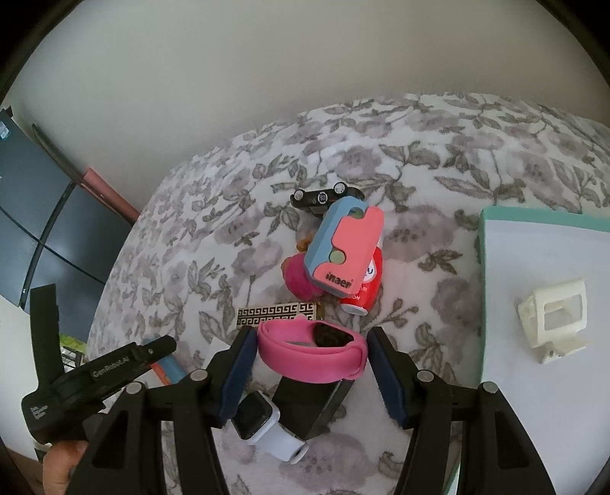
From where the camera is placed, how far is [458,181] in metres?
0.181

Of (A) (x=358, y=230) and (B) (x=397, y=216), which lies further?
(B) (x=397, y=216)

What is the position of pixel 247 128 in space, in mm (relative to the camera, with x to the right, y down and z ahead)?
(-155, -349, 496)

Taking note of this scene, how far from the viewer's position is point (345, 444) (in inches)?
5.13

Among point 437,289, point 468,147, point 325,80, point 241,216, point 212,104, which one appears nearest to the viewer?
point 437,289

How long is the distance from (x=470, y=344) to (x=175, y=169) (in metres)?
0.859

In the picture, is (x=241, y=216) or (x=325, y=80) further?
(x=325, y=80)

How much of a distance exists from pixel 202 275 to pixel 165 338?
4.22 inches

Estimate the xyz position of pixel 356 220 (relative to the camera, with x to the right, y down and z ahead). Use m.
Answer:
(0.033, -0.034, 0.161)

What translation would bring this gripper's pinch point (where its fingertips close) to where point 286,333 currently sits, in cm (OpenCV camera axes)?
(-1.5, 0.2, 0.8)

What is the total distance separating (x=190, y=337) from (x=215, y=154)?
17.87 inches

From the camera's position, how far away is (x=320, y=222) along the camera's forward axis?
0.235 m

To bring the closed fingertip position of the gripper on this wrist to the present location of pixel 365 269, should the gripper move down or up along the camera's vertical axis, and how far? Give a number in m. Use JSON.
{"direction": "up", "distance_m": 0.036}

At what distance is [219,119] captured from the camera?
489 mm

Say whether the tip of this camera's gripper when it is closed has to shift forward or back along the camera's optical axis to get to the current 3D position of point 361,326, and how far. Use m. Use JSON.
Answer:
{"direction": "forward", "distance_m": 0.040}

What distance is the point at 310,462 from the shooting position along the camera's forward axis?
13.2 cm

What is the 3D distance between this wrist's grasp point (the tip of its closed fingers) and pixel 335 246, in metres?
0.060

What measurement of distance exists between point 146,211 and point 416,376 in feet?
2.548

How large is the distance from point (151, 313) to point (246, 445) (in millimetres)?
262

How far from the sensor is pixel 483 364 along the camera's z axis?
0.094 meters

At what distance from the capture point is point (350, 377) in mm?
104

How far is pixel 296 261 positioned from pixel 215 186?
0.316 metres

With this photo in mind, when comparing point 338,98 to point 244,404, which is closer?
point 244,404

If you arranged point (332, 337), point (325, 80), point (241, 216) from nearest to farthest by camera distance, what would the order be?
point (332, 337), point (241, 216), point (325, 80)

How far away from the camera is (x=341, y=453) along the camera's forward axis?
0.128 metres

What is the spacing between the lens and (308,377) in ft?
0.322

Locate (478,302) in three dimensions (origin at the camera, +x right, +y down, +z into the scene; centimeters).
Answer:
(12.1, 2.4, 13.5)
